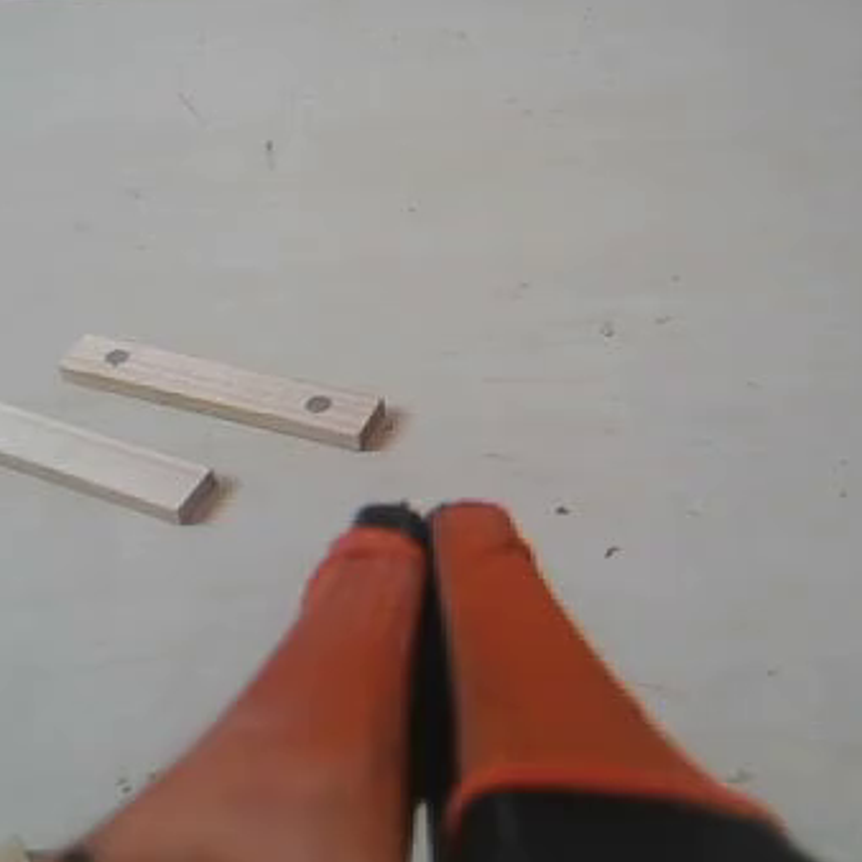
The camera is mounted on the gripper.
To push the plain stick near (54, 452) aside, should the gripper travel along the left or right part of the frame?
Answer:
left
Sweeping your eyes across from the right edge, would the plain stick near (54, 452) be seen after or before the midpoint?
Answer:
after
